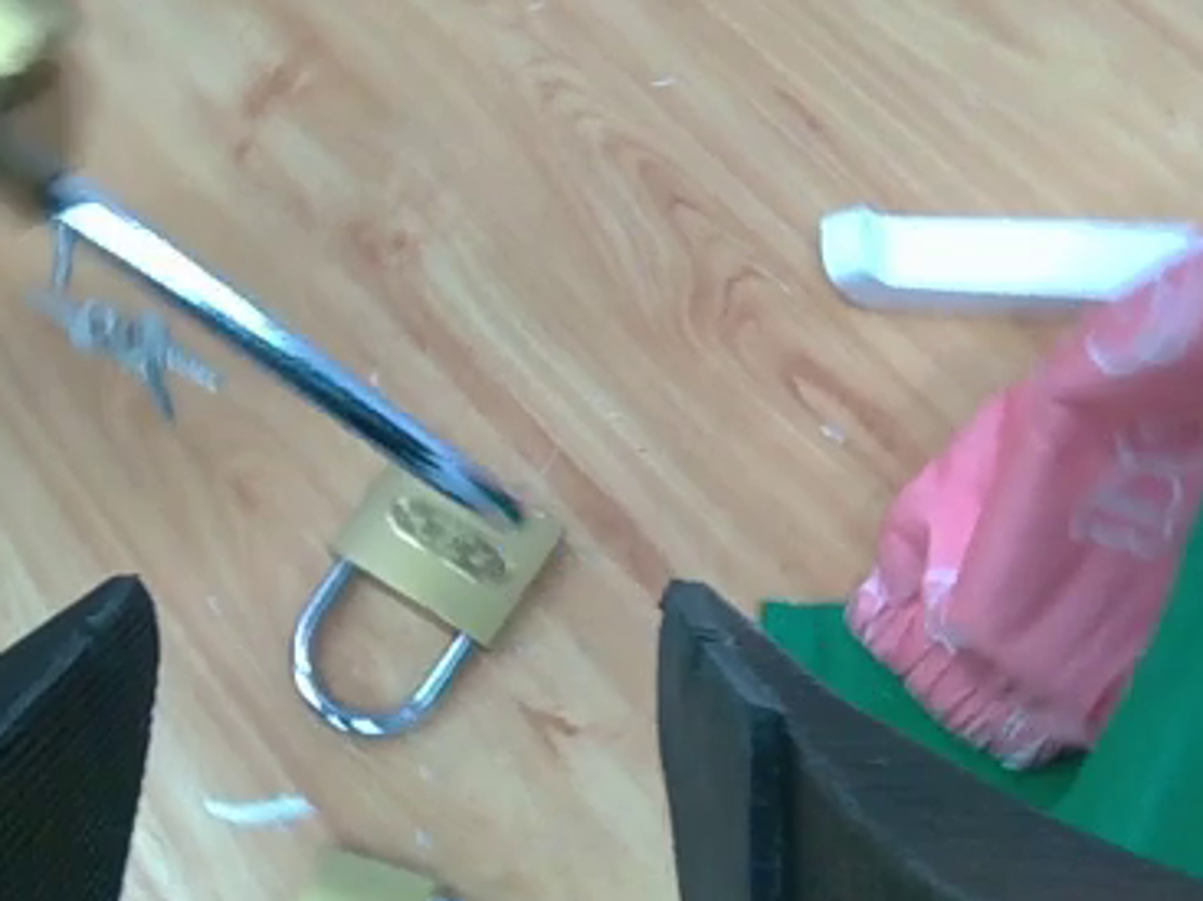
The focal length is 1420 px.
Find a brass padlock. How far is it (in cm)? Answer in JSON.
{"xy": [453, 561], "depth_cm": 48.3}
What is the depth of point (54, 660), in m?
0.116
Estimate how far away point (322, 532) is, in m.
0.505
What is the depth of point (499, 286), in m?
0.542
